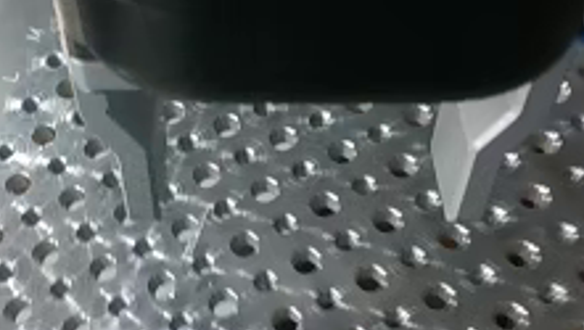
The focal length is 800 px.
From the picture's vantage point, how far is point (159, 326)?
9.40 inches

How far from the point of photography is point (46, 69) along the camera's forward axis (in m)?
0.28

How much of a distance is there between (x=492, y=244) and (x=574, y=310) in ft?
0.09

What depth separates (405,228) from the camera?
0.820 ft

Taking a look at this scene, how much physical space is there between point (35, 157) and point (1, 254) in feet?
0.12

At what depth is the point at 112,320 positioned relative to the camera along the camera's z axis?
0.24 meters

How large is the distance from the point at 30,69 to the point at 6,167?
4.0 cm

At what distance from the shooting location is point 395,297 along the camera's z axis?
240 mm

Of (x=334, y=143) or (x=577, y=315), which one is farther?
(x=334, y=143)

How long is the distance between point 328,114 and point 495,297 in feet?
0.26

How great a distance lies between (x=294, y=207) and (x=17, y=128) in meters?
0.10

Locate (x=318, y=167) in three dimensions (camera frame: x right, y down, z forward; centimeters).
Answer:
(0.9, 0.1, 26.1)

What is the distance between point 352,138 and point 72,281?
10.1 cm

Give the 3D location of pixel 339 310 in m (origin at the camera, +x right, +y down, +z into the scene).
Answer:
(0.014, 0.043, 0.239)

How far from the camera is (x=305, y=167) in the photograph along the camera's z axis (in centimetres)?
26.3

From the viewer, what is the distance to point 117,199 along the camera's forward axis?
0.850 ft

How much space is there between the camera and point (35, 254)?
25.1 centimetres

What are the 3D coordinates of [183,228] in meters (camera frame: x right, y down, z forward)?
(-0.034, 0.020, 0.253)

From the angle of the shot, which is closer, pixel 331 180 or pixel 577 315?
pixel 577 315

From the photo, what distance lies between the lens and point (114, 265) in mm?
249
